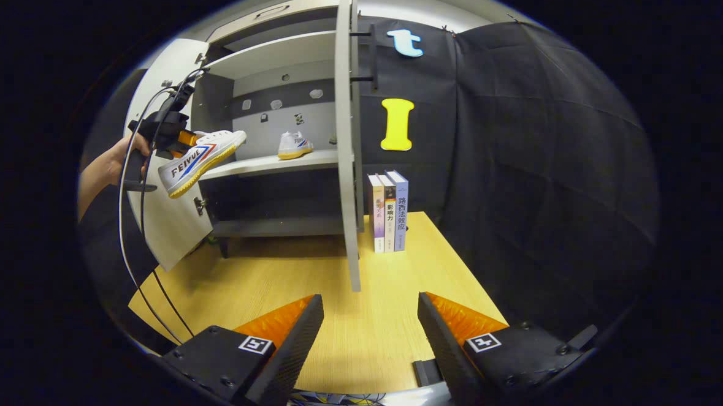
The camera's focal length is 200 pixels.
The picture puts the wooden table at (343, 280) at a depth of 0.484 metres.
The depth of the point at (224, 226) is 0.532 metres.
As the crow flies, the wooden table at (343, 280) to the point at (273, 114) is 0.721 metres.
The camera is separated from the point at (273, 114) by 0.647 metres.
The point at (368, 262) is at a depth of 0.556 metres.
